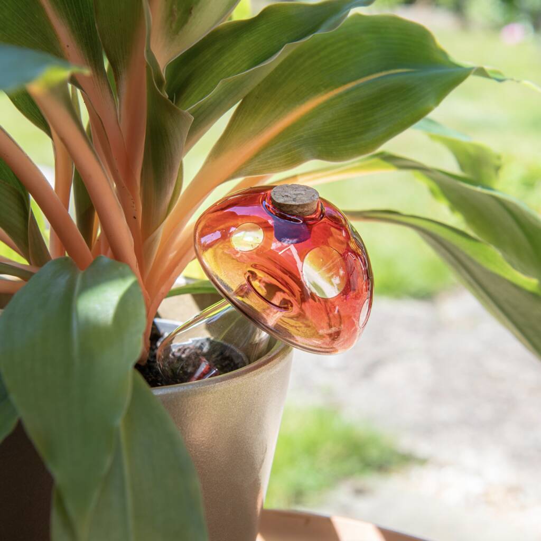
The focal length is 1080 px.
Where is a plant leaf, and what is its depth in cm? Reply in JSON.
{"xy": [336, 98], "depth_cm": 50.8}
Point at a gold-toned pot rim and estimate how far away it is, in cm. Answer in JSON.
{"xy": [239, 373], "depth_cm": 43.8}
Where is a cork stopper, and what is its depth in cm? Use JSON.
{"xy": [295, 199], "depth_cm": 43.5}
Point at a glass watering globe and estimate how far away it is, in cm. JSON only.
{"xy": [271, 282], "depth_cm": 42.9}
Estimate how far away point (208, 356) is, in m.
0.486
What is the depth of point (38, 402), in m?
0.347
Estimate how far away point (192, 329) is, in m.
0.488
